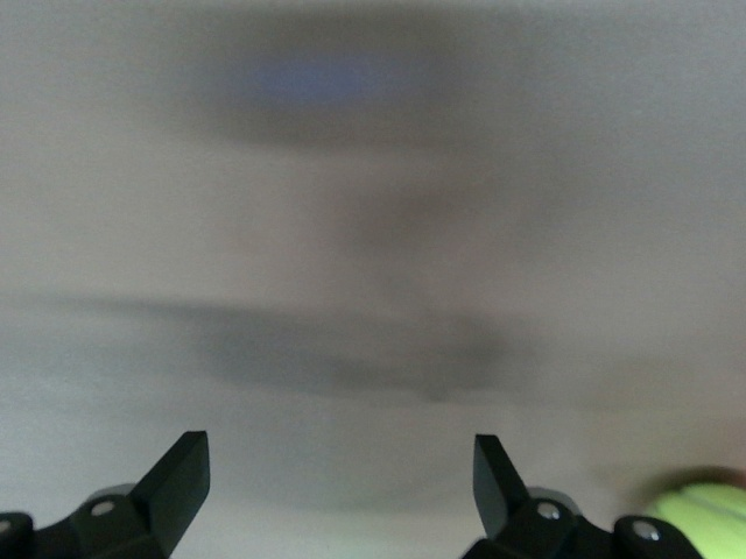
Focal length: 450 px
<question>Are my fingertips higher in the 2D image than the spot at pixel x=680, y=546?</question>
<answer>yes</answer>
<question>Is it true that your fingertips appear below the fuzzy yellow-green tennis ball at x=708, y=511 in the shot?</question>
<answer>no</answer>
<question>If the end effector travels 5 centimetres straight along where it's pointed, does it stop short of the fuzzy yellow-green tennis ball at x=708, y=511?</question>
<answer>no</answer>
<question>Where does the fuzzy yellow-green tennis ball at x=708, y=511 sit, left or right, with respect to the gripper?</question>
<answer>right</answer>
